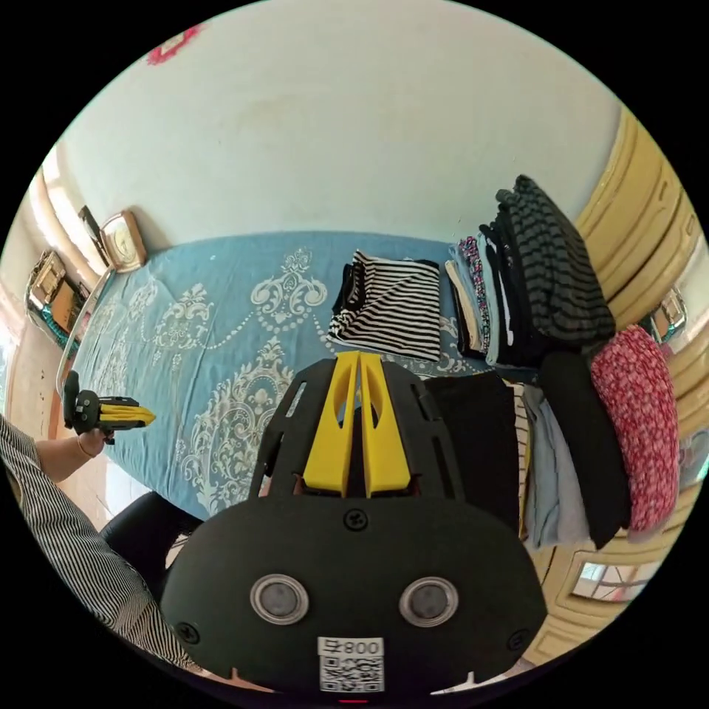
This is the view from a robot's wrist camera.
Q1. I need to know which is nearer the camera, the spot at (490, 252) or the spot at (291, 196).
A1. The spot at (490, 252).

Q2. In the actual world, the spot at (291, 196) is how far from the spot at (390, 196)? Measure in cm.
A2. Roughly 44.3 cm.

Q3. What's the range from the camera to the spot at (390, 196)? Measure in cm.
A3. Roughly 72.4 cm.

